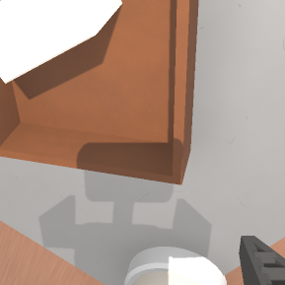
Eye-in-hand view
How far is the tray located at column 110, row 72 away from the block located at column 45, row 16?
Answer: Around 3.0 inches
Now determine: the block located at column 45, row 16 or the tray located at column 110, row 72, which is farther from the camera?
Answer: The tray
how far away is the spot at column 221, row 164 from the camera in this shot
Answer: Around 12.2 inches
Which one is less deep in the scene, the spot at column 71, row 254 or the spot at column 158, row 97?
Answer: The spot at column 158, row 97
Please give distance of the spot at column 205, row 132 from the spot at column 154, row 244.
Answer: Around 5.2 inches
